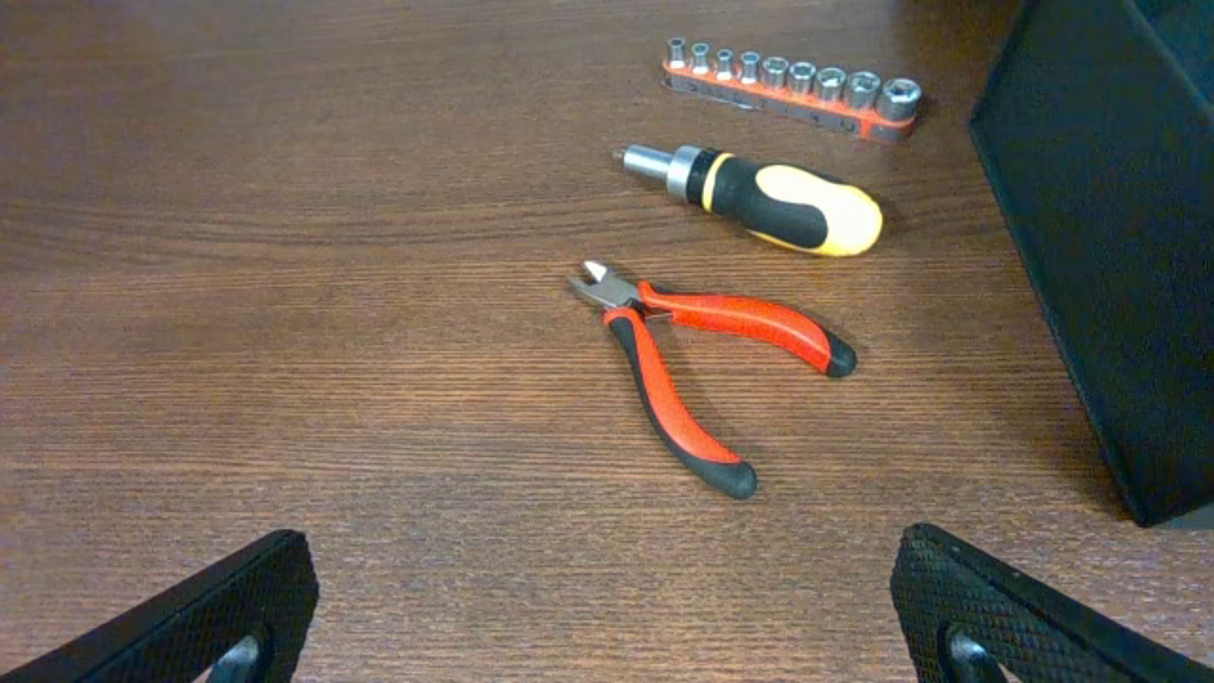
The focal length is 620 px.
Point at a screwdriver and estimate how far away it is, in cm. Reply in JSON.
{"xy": [799, 209], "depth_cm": 22.7}
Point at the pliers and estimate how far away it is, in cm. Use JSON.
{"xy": [744, 315], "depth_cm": 22.3}
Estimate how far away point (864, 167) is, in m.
0.269
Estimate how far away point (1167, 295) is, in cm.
16.8
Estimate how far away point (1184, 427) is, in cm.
16.4
